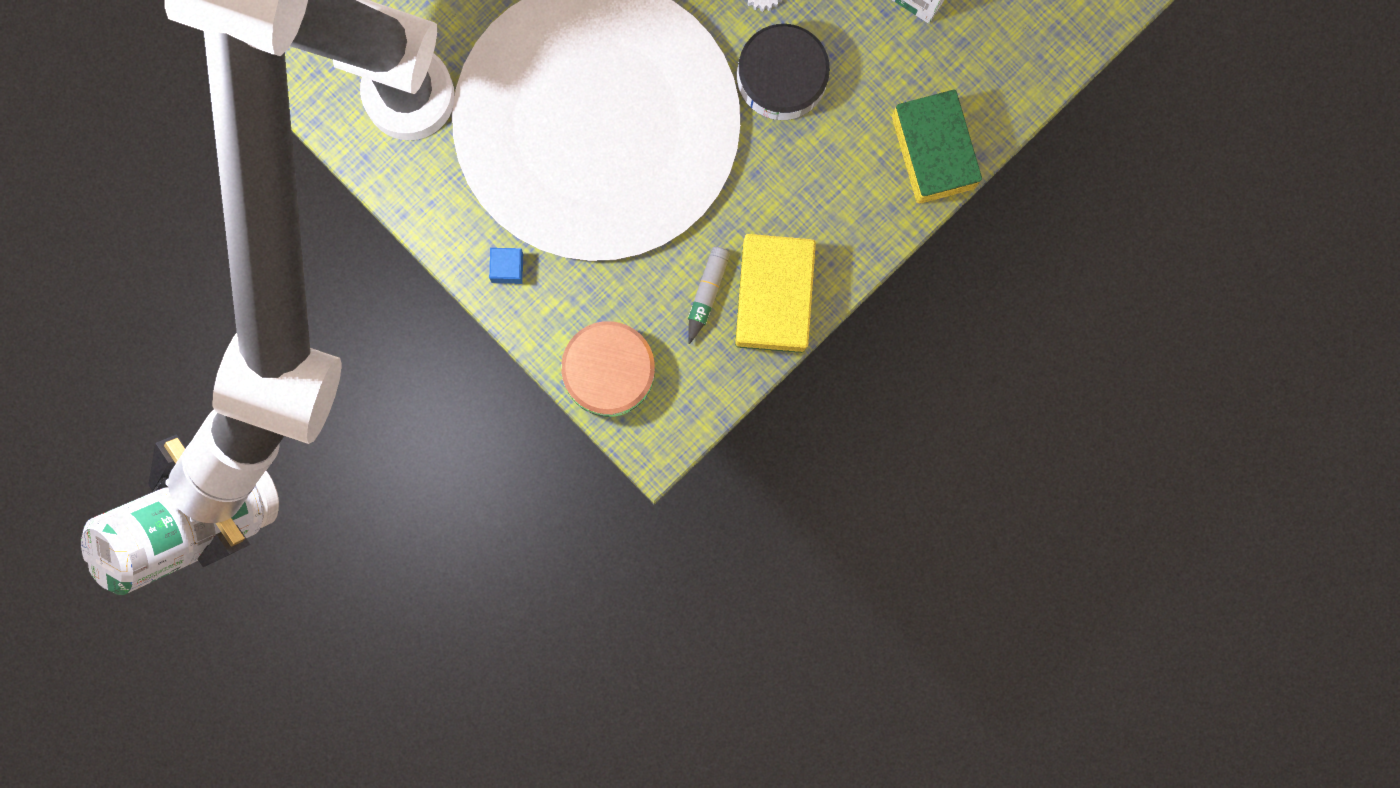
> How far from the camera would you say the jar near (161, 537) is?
1.41 metres
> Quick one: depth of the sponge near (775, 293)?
1.70 metres
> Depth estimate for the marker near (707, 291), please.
1.72 metres
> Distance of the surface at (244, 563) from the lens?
2.32 metres
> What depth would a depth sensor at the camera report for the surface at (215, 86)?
1.18 metres
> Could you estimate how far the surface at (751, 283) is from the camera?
1.70 metres
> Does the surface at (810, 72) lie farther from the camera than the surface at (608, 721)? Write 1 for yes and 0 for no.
0
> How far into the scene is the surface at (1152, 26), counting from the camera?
2.43 metres
